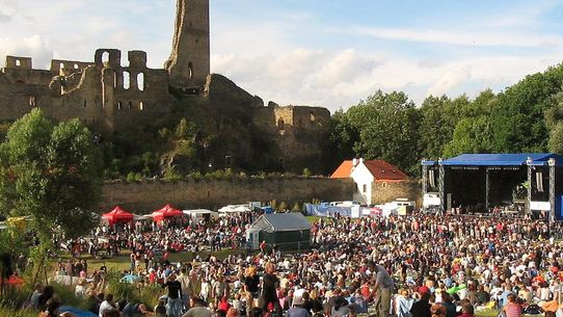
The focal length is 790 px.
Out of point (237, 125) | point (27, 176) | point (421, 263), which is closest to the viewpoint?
point (421, 263)

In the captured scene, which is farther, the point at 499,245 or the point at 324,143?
the point at 324,143

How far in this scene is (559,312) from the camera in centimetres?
1130

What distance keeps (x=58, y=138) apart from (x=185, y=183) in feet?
54.9

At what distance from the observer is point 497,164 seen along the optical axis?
38.9m

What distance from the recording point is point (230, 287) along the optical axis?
18.2 m

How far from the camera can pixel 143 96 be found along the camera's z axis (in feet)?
173

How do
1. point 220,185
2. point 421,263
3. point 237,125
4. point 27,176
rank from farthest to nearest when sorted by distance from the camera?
point 237,125 > point 220,185 > point 27,176 > point 421,263

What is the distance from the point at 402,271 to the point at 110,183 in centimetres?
2494

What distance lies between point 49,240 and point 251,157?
3023 cm

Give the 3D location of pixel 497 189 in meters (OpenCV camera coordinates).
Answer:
(12.35, 1.79, 45.01)

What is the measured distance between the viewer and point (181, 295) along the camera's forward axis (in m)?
15.2

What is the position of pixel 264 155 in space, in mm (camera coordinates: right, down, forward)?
(-1237, -224, 56965)

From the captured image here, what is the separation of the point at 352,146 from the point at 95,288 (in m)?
45.2

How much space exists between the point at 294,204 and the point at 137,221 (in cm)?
1507

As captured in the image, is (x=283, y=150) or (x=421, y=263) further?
(x=283, y=150)

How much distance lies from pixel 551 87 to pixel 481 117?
6421 mm

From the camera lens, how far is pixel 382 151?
190ft

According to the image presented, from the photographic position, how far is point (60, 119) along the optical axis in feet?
161

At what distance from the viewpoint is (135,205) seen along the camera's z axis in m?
43.9

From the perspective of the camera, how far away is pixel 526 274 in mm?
18923

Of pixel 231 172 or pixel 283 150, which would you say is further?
pixel 283 150

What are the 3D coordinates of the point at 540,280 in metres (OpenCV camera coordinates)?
(5.74, 2.69, 17.36)
